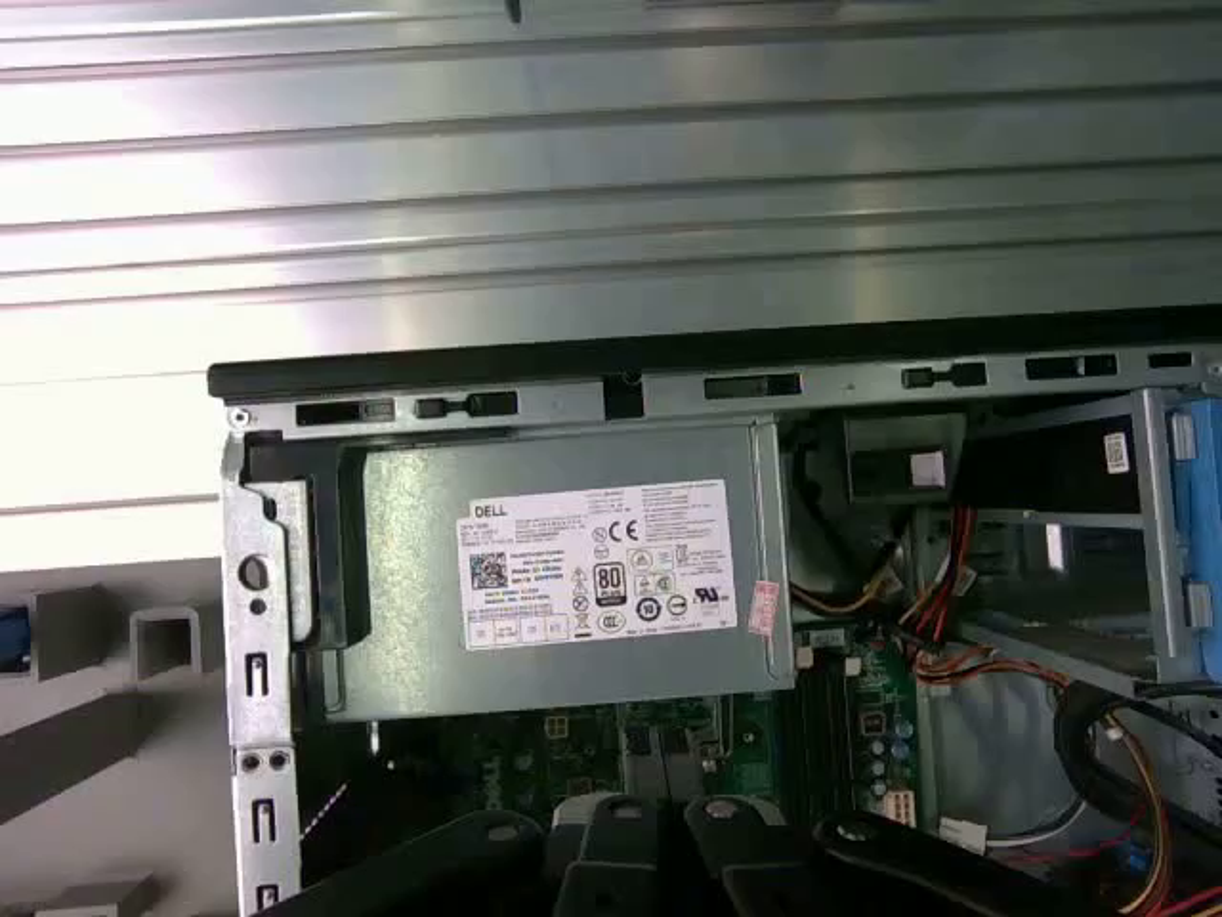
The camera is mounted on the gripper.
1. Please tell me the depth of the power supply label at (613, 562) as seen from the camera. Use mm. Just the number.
215
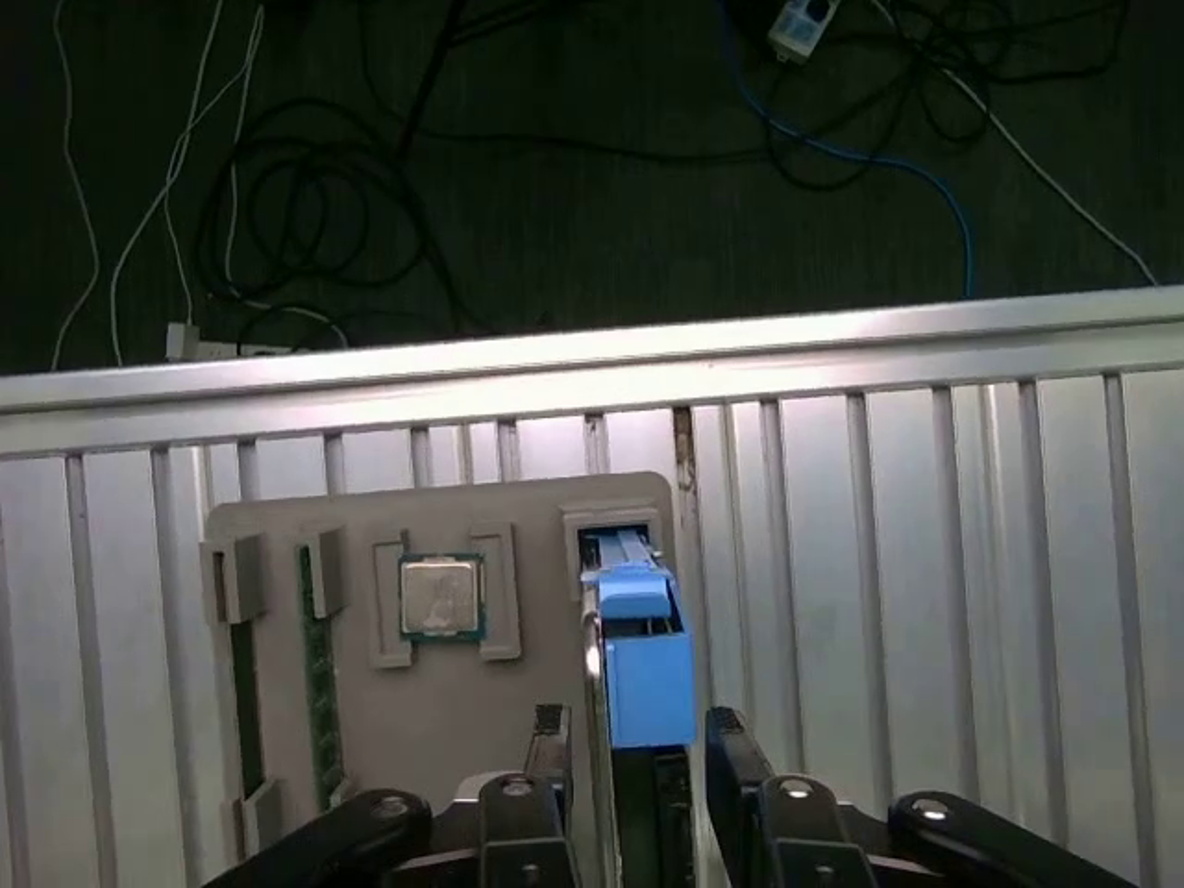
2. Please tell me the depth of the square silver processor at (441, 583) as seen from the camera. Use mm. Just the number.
313
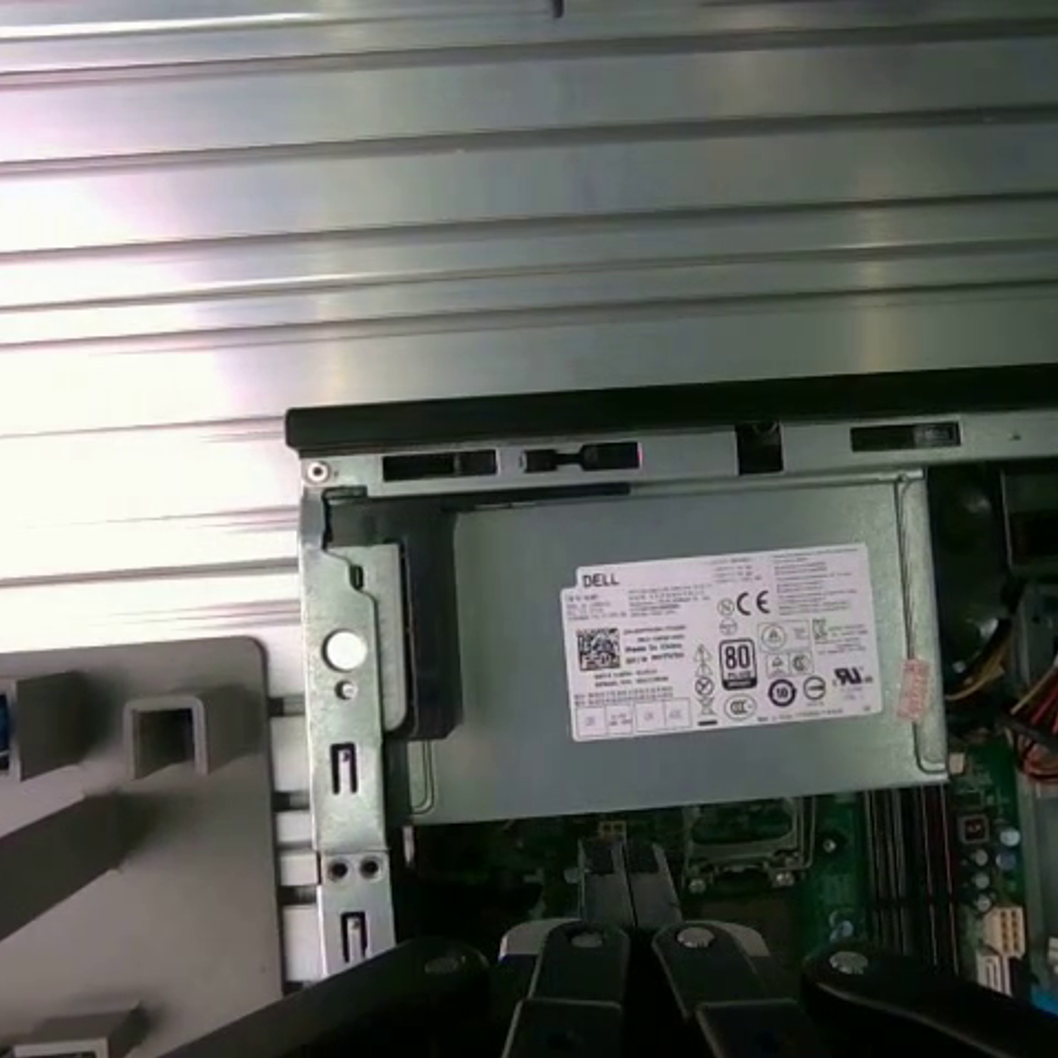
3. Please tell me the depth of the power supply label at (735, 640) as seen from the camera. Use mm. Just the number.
217
